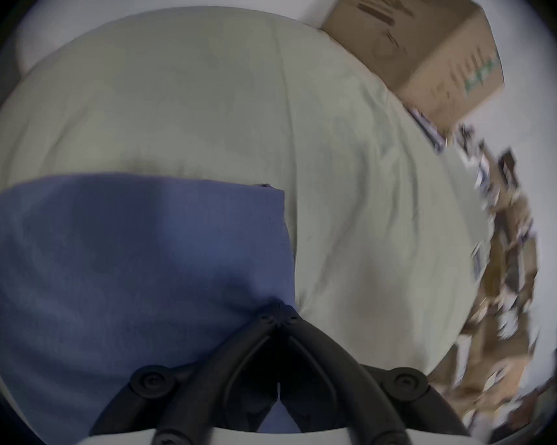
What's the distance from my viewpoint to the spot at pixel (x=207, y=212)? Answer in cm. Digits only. 10.1
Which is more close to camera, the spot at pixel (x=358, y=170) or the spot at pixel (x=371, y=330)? spot at pixel (x=371, y=330)
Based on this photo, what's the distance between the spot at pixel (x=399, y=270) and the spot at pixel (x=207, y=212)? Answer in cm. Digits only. 18.1
